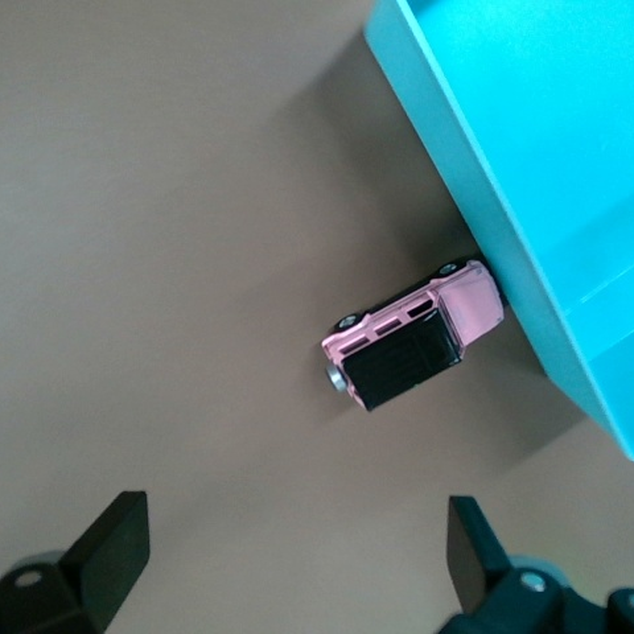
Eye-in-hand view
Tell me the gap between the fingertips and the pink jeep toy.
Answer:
Approximately 6.7 inches
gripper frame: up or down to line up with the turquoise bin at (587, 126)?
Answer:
Up
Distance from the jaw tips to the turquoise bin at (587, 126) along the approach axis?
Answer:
Approximately 8.2 inches
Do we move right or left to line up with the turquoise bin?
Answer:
Right
